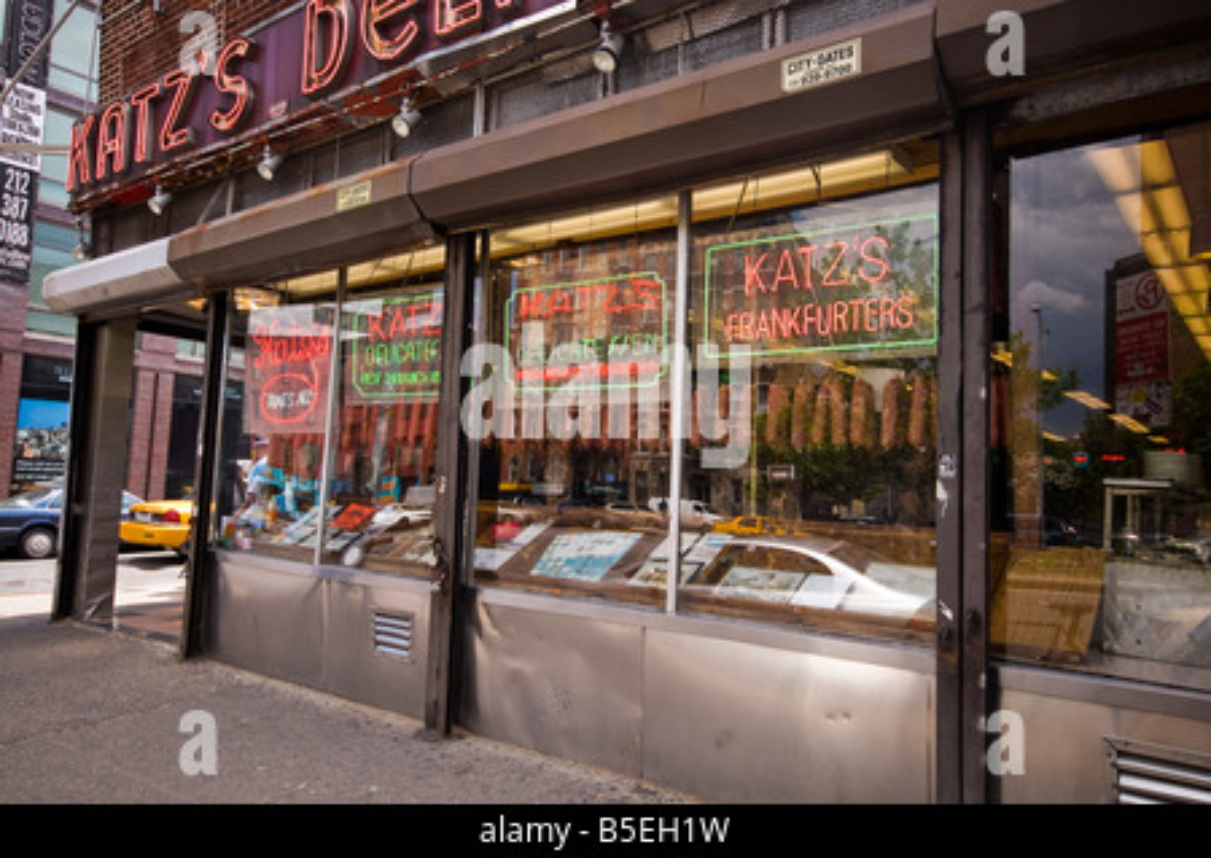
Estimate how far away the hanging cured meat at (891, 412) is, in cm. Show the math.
Opposite edges: (894, 378), (886, 447)
True size ≈ 38.4 cm
Apparent size = sqrt((894 - 886)^2 + (447 - 378)^2) = 69 px
Focal length ≈ 760 px
Depth = focal length * true size / apparent size = 760 * 38.4 / 69 = 423.0 cm
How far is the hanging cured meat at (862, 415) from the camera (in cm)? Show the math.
Opposite edges: (859, 377), (858, 445)
True size ≈ 38.2 cm
Apparent size = sqrt((859 - 858)^2 + (445 - 377)^2) = 68 px
Depth = focal length * true size / apparent size = 760 * 38.2 / 68 = 426.9 cm
